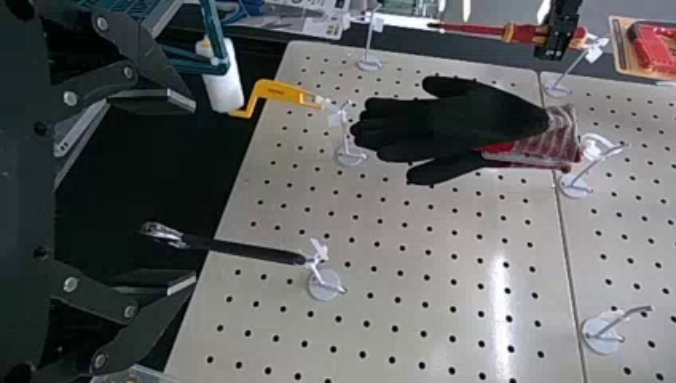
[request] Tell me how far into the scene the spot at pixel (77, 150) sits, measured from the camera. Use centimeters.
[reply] 47.8 centimeters
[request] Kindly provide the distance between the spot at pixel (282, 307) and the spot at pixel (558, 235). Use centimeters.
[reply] 32.6 centimeters
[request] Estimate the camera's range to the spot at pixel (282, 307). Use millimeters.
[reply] 372 millimeters
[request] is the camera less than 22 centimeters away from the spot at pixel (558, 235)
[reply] no
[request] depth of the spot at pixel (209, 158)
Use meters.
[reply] 0.478 meters
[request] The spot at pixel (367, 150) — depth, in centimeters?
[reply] 46.9 centimeters
